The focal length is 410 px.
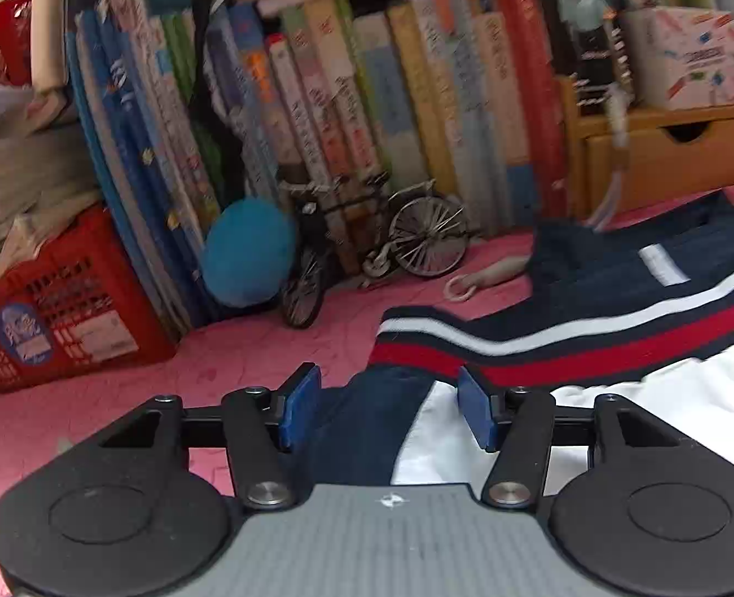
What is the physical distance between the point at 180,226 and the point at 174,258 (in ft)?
0.092

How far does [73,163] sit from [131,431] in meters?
0.287

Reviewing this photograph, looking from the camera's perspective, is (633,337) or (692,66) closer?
(633,337)

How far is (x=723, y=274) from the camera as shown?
0.161 metres

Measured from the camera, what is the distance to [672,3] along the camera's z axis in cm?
24.8

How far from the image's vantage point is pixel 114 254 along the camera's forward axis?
0.903 feet

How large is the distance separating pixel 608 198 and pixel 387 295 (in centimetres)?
18.8

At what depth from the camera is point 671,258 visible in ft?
0.621

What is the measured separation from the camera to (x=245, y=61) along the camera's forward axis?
255 mm

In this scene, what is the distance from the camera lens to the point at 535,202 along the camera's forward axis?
31.8cm

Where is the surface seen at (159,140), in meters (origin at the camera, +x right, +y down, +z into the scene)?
(-0.151, -0.110, 0.253)

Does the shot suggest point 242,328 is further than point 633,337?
Yes

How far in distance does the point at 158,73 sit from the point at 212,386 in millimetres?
224

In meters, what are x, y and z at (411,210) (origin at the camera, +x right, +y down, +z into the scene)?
(0.034, -0.068, 0.310)

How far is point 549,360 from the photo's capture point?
16.9cm

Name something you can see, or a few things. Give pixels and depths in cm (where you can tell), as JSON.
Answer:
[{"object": "blue plush ball", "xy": [249, 250], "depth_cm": 27.0}, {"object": "red plastic crate", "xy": [63, 314], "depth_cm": 29.8}, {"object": "small model bicycle", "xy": [382, 243], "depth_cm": 30.8}, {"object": "pink bedspread", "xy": [172, 374], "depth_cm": 29.2}, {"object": "navy sleeve", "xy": [359, 423]}]

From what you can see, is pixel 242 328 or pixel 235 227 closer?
pixel 235 227

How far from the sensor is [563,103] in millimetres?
261
